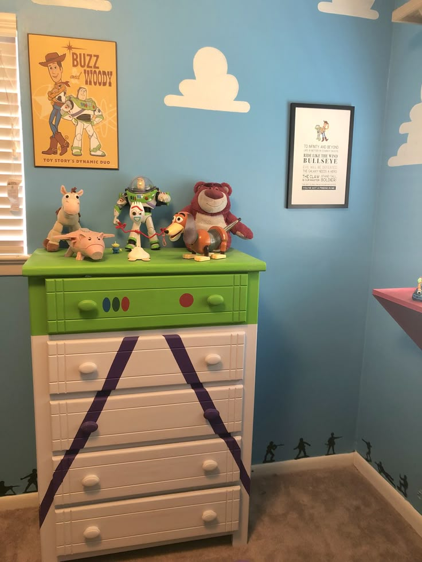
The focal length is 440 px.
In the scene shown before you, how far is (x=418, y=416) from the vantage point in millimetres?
1860

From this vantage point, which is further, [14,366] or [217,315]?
[14,366]

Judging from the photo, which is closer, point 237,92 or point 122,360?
point 122,360

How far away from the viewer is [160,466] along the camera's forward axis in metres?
1.60

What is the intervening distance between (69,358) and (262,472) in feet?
4.11

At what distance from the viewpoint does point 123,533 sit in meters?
1.62

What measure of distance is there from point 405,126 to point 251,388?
4.27ft

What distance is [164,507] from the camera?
1.63m

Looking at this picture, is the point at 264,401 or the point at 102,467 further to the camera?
the point at 264,401

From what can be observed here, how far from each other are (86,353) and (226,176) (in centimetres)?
96

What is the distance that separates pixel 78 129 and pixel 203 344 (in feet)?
3.22

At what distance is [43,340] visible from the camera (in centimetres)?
144

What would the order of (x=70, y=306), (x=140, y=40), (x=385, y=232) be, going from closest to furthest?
(x=70, y=306)
(x=140, y=40)
(x=385, y=232)

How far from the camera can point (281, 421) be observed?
2188 millimetres

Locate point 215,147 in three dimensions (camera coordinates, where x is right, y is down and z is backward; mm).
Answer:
(18, -573, -1872)

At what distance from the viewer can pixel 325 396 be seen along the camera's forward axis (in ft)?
7.32

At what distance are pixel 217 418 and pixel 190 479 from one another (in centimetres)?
26

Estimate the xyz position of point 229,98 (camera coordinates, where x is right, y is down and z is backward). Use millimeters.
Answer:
(76, -772, -1843)

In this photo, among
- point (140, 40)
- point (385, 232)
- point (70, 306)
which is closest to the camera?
point (70, 306)

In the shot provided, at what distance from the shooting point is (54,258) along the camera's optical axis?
153 cm

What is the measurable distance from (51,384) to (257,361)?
0.99 m

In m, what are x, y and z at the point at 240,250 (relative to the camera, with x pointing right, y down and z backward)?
(0.13, -0.14, -1.98)

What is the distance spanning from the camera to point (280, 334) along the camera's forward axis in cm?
211
